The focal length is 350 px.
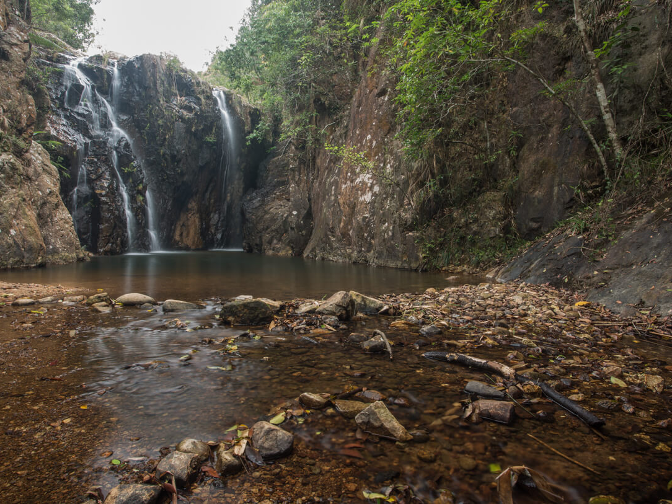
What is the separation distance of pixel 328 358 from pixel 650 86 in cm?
685

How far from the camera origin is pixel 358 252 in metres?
13.2

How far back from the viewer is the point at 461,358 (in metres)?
2.91

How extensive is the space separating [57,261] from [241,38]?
15018 millimetres

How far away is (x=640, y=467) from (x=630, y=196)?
5.53 m

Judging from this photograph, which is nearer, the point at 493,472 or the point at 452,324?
the point at 493,472

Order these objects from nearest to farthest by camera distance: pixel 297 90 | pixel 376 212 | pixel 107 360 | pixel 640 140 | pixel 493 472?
pixel 493 472 < pixel 107 360 < pixel 640 140 < pixel 376 212 < pixel 297 90

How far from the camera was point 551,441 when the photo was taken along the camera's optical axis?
183cm

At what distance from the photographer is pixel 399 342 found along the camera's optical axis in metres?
3.54

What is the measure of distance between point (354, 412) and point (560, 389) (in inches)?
55.6

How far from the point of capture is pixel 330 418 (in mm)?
2092

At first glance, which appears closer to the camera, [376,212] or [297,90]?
[376,212]

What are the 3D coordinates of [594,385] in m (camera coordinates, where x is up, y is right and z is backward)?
(-0.92, 1.79, -2.46)

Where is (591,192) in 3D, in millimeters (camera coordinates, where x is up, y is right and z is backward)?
(1137, 4874, -6788)

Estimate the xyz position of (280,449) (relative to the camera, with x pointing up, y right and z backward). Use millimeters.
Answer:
(-982, -278, -1749)

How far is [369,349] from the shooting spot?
330cm

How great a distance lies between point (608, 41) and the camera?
5464 millimetres

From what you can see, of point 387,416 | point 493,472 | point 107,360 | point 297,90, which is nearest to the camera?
point 493,472

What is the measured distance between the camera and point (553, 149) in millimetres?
7640

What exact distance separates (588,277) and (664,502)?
4.47 metres

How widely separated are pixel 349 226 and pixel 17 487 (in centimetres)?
1257

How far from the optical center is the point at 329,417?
2.10m

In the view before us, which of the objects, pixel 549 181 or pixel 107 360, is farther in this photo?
pixel 549 181
